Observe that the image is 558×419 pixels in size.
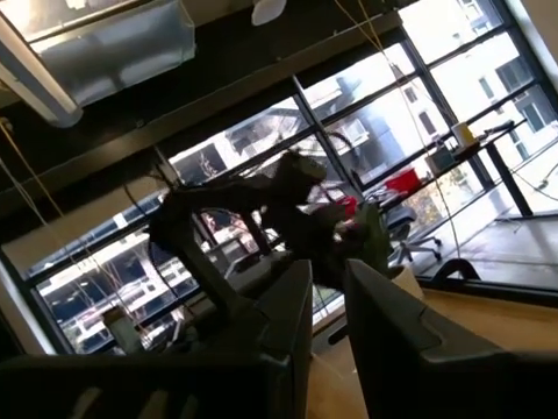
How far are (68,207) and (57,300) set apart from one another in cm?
75.5

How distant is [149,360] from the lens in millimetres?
36

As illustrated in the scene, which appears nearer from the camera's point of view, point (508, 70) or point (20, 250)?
point (20, 250)

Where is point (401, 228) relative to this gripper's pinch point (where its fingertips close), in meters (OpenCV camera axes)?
(1.062, 0.149, 3.147)

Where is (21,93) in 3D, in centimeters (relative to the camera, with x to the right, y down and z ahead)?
(-132.6, -59.6, 198.4)

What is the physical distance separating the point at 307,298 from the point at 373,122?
3943 millimetres

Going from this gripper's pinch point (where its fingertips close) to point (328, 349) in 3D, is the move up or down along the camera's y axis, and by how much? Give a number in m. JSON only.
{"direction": "down", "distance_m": 0.271}

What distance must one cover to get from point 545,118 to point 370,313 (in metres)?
5.152

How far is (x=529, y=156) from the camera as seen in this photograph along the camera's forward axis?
404.3 centimetres

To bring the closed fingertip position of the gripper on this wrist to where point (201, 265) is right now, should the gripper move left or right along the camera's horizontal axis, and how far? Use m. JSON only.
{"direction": "left", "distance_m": 0.171}

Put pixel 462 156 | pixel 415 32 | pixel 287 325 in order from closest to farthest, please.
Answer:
pixel 287 325 < pixel 462 156 < pixel 415 32

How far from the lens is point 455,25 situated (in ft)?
13.223

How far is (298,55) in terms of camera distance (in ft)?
11.677

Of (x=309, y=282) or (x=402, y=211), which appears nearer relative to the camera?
(x=309, y=282)

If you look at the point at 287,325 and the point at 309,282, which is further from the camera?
the point at 309,282

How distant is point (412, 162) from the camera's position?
3800 millimetres

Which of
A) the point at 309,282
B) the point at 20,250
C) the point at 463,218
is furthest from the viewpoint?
the point at 463,218

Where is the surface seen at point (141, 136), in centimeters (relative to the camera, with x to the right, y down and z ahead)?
(-115.6, -61.2, 321.9)

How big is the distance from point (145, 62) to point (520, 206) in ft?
10.383

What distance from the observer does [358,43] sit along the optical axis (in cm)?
374.5

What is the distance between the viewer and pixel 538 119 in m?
4.103

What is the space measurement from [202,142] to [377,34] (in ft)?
6.926

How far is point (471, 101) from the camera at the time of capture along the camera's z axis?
13.101 feet

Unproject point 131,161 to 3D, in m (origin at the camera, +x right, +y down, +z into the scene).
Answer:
(-1.244, -0.410, 3.250)

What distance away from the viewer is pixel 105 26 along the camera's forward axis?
2.413 metres

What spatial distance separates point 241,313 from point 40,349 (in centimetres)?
294.0

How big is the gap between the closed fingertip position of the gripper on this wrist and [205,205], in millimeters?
625
